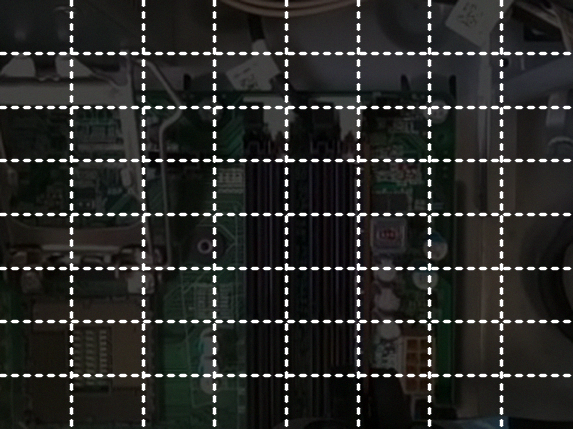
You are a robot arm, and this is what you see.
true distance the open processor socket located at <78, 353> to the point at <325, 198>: 9.4 centimeters.
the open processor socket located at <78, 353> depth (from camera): 20.3 centimeters.
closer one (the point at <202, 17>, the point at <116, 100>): The point at <116, 100>.
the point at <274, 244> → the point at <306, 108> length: 4.3 centimeters.
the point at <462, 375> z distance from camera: 21.1 centimeters.
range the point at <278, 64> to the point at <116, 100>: 5.7 centimeters.
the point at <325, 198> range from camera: 19.2 centimeters.
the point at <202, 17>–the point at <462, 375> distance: 14.9 centimeters.
